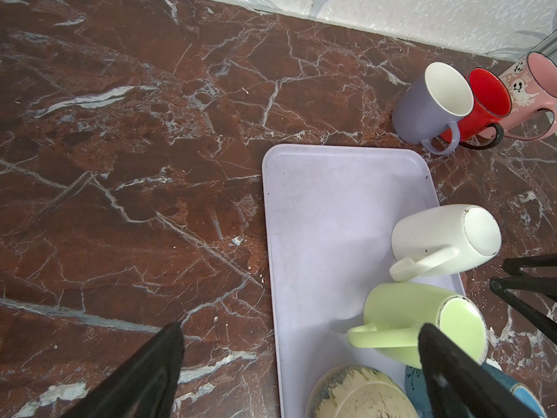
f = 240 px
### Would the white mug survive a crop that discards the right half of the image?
No

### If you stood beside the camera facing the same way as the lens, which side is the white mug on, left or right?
Right

